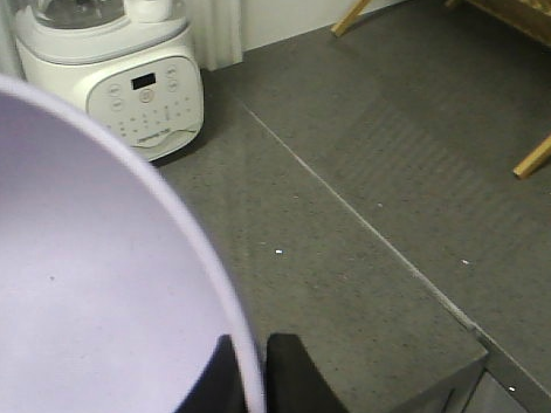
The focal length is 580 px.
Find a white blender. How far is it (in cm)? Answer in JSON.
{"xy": [103, 34], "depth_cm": 68.5}
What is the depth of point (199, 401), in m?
0.089
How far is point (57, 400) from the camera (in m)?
0.170
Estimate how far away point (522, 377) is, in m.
0.553
